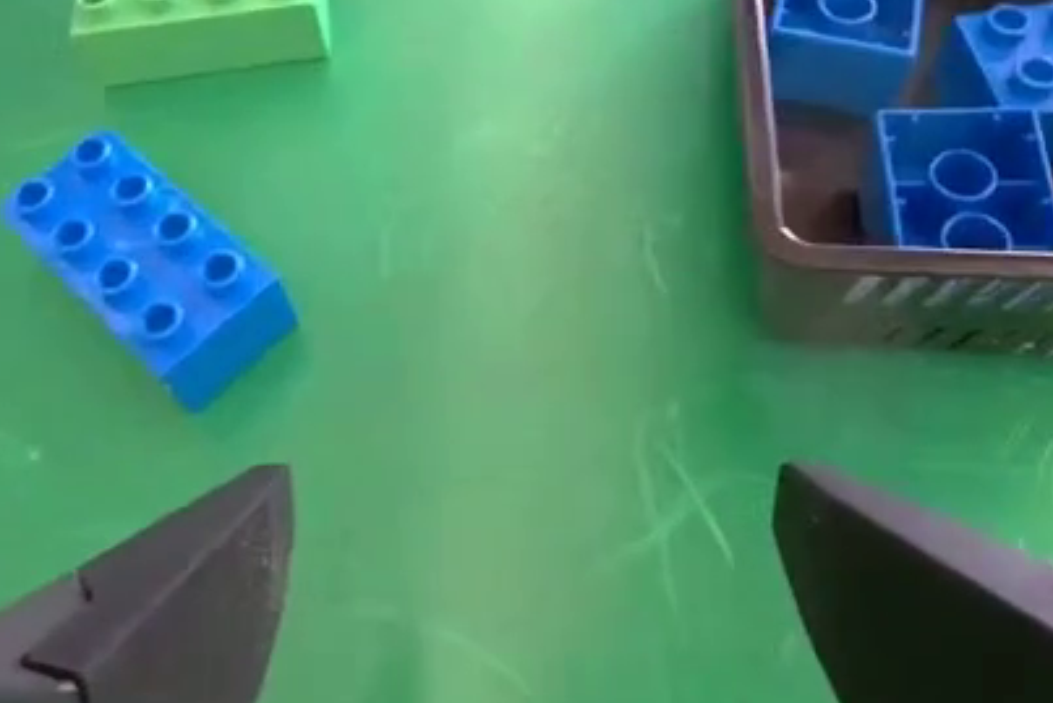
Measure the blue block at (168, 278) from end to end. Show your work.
Actual size ≈ 6.5 cm
Endpoints: (56, 164), (252, 364)
Size in the image = √((252 - 56)² + (364 - 164)²) = 280 px
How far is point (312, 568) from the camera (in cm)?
17.1
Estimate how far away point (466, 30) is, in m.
0.23
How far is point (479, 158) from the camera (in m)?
0.21
